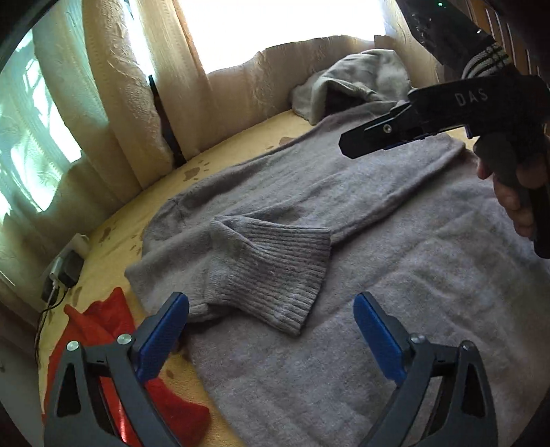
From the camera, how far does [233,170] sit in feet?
0.89

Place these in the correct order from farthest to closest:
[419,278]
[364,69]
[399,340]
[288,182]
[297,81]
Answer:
[297,81] → [364,69] → [288,182] → [419,278] → [399,340]

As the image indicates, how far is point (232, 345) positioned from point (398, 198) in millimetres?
182

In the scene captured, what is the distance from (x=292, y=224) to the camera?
7.14 inches

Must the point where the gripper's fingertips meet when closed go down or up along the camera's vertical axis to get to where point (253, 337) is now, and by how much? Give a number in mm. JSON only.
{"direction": "down", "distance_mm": 37}

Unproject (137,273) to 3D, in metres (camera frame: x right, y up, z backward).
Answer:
(-0.142, -0.041, -0.190)

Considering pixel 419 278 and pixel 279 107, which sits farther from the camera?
pixel 279 107

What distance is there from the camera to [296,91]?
384mm

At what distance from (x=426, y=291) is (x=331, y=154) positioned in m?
0.19

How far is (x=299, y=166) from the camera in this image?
25.7 cm

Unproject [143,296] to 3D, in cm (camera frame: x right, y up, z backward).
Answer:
(-12.8, -6.3, -17.9)

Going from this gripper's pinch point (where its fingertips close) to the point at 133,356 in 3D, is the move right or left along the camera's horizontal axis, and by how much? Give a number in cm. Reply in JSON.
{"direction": "left", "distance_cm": 5.1}

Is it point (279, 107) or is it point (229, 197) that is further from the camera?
point (279, 107)

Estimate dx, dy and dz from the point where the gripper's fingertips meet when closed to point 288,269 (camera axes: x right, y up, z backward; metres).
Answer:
(0.013, 0.010, -0.018)

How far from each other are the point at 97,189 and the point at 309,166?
1.434ft

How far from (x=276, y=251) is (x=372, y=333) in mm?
91

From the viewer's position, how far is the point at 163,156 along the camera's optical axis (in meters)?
0.35

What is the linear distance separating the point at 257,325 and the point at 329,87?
14.32 inches

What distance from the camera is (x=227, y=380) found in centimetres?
11.8

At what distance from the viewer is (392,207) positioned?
16.3 cm

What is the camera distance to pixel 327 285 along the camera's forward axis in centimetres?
14.5

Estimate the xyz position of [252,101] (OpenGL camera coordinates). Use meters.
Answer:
(-0.039, 0.277, -0.375)

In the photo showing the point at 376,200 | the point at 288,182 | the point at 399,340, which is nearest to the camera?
the point at 399,340

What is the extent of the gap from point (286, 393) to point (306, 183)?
189 millimetres

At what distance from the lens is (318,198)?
19.1cm

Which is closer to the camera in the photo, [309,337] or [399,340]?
[399,340]

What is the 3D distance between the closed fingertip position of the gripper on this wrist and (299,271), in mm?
27
